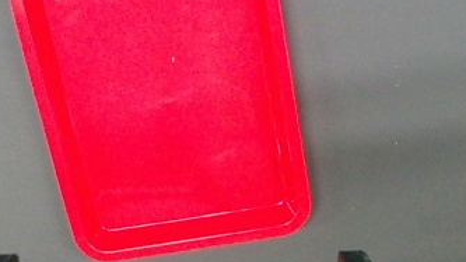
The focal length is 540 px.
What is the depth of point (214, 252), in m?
0.631
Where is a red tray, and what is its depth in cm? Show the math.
Pixel: (153, 41)
Opposite edges: (41, 117), (290, 74)
Size in pixels = sqrt((290 - 41)^2 + (117 - 74)^2) = 253 px
True size: about 26.7 cm
Distance = focal length * true size / size in pixels = 540 * 26.7 / 253 = 57.0 cm
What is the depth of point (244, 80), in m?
0.581
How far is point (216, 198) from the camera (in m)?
0.614
